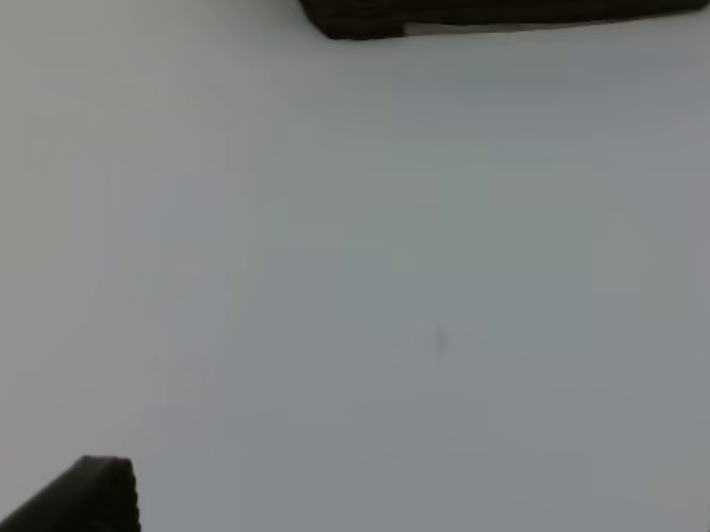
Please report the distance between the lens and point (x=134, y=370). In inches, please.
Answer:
Looks like 16.0 inches.
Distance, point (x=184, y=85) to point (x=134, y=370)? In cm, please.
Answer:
About 17.1 centimeters.
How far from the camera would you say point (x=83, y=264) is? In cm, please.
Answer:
Around 43.9 centimeters.
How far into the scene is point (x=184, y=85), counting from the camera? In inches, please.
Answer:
Roughly 19.9 inches from the viewpoint.
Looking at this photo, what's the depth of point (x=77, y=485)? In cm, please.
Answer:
Estimated at 11.1 centimeters.
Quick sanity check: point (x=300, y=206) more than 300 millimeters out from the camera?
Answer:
yes
